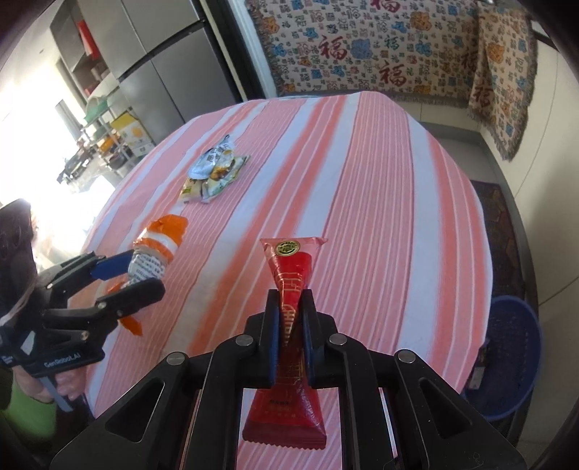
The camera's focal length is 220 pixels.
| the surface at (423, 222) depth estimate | 7 inches. |
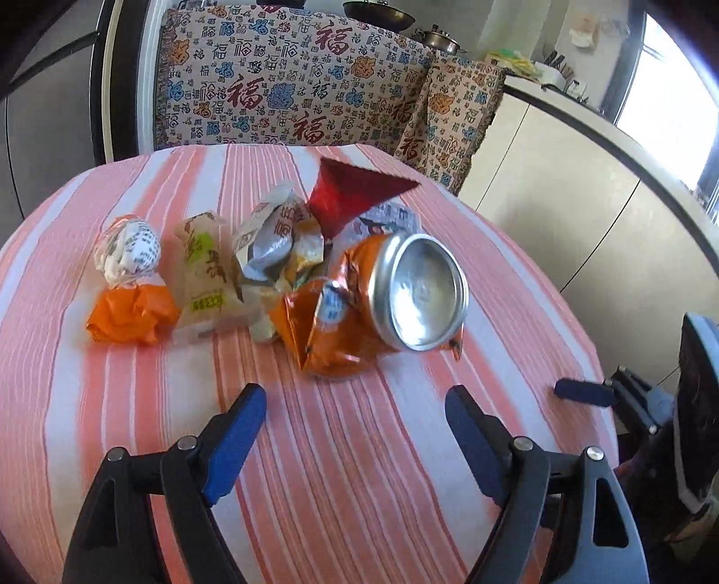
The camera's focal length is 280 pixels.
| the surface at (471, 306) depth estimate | 8 inches. |
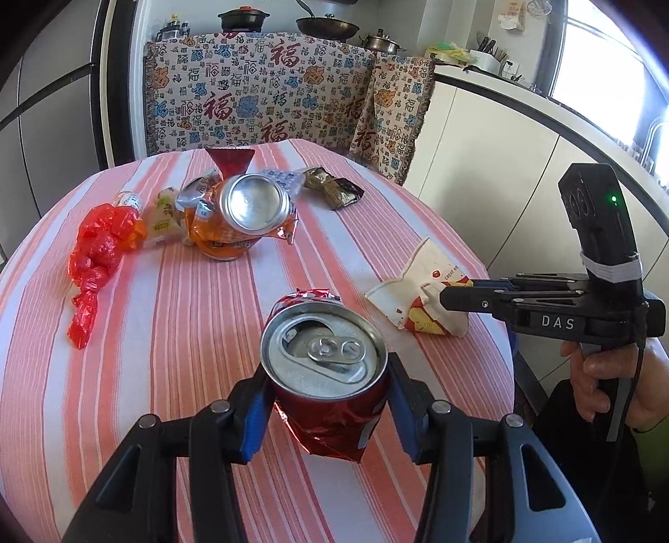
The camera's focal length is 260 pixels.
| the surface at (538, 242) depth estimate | 21 inches. |
